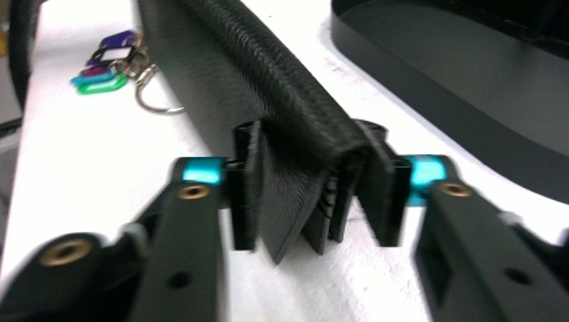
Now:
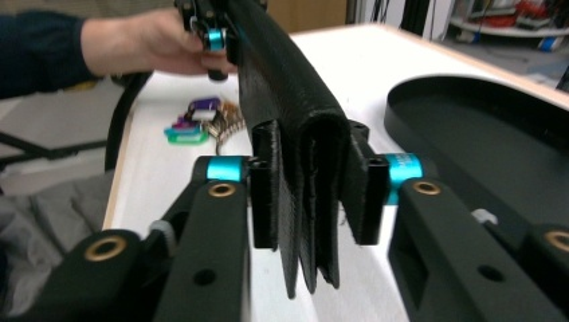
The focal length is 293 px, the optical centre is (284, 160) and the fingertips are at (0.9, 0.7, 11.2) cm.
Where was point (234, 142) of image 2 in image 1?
[158, 82]
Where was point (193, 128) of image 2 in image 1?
[107, 72]
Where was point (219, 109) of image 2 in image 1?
[135, 44]
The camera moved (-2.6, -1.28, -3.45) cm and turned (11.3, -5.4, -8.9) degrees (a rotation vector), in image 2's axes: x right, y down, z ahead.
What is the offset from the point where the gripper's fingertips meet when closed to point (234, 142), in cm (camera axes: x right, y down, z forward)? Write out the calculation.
Same point in image 1: (158, 82)
Lens distortion: small
With the camera's turn undone = (158, 82) rotated by (-11.3, 5.4, 8.9) degrees = (202, 128)
Shift in x = 202 - 234 = -32 px
Pixels from centre = 202 - 284 = -82 px
Depth = (focal length * move right - pixels from centre * move ahead) / shift = (293 * (-2.6) - (-82) * (-3.45)) / (-32) = (-761.8 - 282.9) / (-32) = -1044.7 / (-32) = 32.6 cm
Right of the camera = (x - centre x) * depth / focal length = (234 - 284) * 32.6 / 293 = -5.6 cm
Down from the camera = (y - centre y) * depth / focal length = (142 - 160) * 32.6 / 293 = -2.0 cm
Offset = (right, down, depth) - fingertips = (-5.6, -2.0, 32.6) - (0.9, 0.7, 11.2) = (-6.5, -2.7, 21.4) cm
Is that point where the fingertips would close? no
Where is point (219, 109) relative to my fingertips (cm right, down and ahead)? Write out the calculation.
Same point in image 1: (135, 44)
Lens distortion: small
With the camera's turn undone = (135, 44) rotated by (-11.3, 5.4, 8.9) degrees = (189, 92)
Shift in x = 189 - 219 = -30 px
Pixels from centre = 189 - 284 = -95 px
Depth = (focal length * move right - pixels from centre * move ahead) / shift = (293 * (-2.6) - (-95) * (-3.45)) / (-30) = (-761.8 - 327.75) / (-30) = -1089.55 / (-30) = 36.3 cm
Right of the camera = (x - centre x) * depth / focal length = (219 - 284) * 36.3 / 293 = -8.1 cm
Down from the camera = (y - centre y) * depth / focal length = (109 - 160) * 36.3 / 293 = -6.3 cm
Offset = (right, down, depth) - fingertips = (-8.1, -6.3, 36.3) - (0.9, 0.7, 11.2) = (-9.0, -7.0, 25.1) cm
Is that point where the fingertips would close? no
